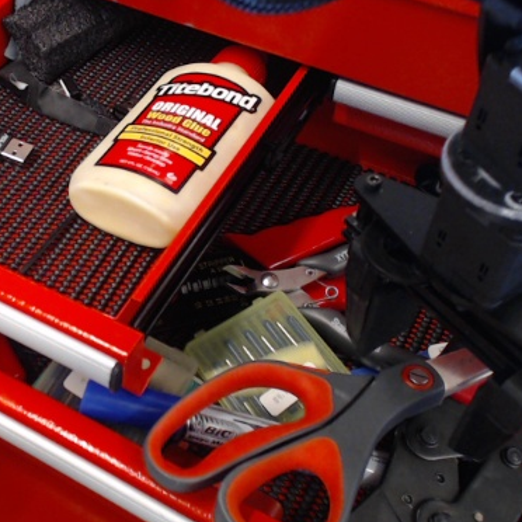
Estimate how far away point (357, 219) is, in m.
0.31
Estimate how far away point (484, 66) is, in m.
0.23
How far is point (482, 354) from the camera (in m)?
0.28
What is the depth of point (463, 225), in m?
0.25
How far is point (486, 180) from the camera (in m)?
0.23
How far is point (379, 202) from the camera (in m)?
0.29
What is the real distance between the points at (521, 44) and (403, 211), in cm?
8.1
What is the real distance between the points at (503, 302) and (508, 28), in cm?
8.4
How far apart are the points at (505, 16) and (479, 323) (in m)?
0.14
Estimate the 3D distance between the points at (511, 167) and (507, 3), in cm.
7.3
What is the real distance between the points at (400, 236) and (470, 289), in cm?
3.0
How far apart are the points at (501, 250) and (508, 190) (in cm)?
2.1
